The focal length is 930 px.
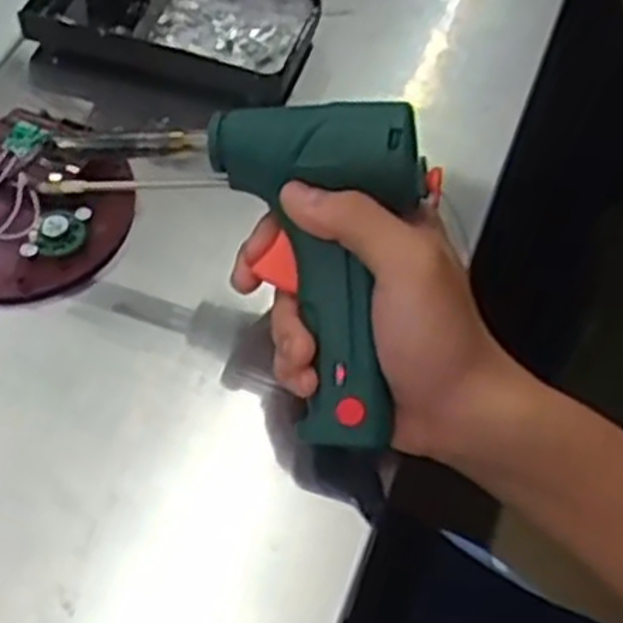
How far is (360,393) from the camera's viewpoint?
1.269ft

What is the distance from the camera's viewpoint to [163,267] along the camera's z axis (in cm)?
52.5

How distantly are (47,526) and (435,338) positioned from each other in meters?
0.184

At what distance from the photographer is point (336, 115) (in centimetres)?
38.5

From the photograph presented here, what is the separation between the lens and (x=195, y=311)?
54.0 centimetres

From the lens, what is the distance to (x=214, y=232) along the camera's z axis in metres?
0.503

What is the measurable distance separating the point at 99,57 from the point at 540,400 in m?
0.326

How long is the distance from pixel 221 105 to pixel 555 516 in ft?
0.981

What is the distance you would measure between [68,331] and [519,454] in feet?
0.704

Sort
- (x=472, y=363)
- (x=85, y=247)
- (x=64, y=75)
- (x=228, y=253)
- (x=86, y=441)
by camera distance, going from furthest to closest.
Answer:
1. (x=64, y=75)
2. (x=228, y=253)
3. (x=85, y=247)
4. (x=86, y=441)
5. (x=472, y=363)

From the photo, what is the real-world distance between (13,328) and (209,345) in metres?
0.127

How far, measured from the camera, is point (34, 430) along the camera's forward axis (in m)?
0.423

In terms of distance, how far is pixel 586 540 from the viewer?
0.410 metres

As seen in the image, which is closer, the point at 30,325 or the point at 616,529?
the point at 616,529

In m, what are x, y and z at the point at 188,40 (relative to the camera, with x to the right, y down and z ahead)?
(-0.074, -0.163, 0.555)

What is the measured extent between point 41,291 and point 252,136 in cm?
13.8

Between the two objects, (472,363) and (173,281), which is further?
(173,281)

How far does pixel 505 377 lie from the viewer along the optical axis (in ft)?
1.258

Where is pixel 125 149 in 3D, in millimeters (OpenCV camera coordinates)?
(-85, -74, 418)

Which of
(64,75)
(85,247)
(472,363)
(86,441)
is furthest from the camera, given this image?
(64,75)

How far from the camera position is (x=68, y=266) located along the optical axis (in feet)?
1.498

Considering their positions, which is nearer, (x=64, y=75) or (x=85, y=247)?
(x=85, y=247)

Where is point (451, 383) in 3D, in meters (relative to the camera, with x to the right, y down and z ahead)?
(0.055, 0.028, 0.378)
